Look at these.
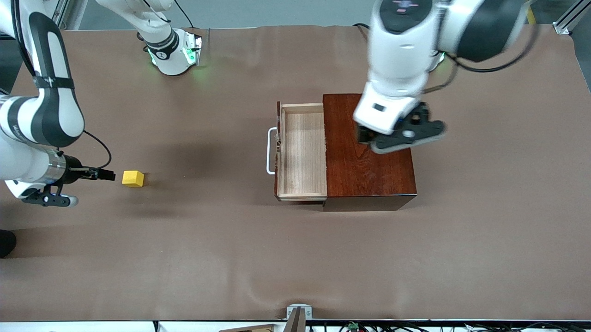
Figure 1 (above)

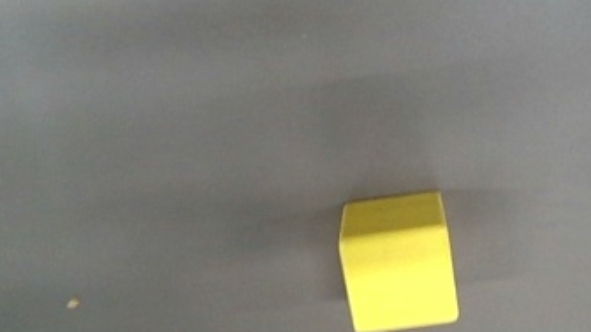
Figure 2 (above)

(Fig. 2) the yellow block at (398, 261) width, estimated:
5.2 centimetres
